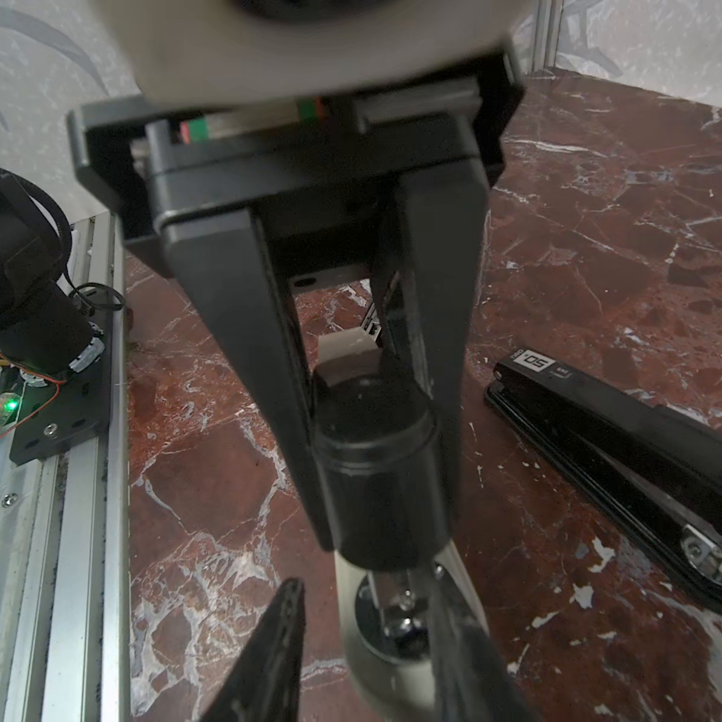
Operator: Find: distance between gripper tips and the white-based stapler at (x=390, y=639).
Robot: 11 mm
